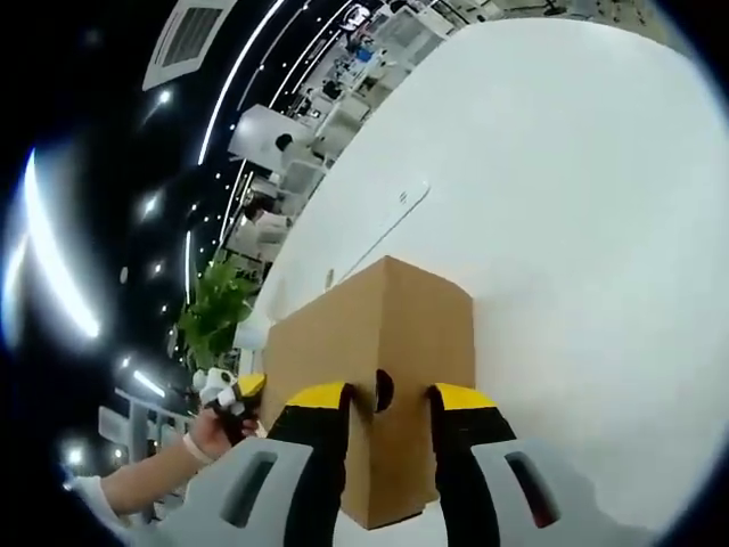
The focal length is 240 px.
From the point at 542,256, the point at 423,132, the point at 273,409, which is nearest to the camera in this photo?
the point at 542,256

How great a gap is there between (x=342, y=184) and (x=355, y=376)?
59.0 centimetres

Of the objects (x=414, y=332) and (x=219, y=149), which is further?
(x=219, y=149)

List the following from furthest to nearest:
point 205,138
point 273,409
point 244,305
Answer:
1. point 205,138
2. point 244,305
3. point 273,409

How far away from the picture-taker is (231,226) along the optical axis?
5.046 m

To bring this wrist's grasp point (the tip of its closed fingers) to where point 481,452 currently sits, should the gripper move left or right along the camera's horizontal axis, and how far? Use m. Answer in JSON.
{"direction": "right", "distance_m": 0.019}

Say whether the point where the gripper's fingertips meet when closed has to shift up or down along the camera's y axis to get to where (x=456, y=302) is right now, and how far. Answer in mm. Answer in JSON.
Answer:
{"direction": "up", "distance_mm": 38}

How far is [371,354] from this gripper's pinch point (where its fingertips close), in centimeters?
3.1

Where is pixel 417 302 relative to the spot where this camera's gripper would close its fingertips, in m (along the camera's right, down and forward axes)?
(0.010, -0.041, 0.006)

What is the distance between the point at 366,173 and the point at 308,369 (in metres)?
0.435

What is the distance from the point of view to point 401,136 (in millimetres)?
412

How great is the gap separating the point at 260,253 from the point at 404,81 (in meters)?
5.960

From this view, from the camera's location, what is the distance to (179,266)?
4.013 metres

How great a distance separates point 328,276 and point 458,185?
0.298 metres

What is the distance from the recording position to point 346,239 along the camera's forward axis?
44.1 centimetres

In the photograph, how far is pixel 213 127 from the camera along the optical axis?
278.1 centimetres

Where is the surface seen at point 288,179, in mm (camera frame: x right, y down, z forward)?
(-968, -1033, 2247)

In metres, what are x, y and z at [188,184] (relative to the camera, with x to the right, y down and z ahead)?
(-3.801, -1.848, 3.326)

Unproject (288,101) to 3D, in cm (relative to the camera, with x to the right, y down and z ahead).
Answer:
(-221.6, -423.8, 432.0)

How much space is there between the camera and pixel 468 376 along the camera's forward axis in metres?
0.144

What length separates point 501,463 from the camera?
0.151 ft

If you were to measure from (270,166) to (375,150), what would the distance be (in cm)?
549.7

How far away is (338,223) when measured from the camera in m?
0.508

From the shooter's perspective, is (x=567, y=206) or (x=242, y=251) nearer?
(x=567, y=206)

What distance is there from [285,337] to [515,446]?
237mm

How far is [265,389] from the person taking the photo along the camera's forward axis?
0.955 feet

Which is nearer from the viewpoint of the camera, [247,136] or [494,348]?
[494,348]
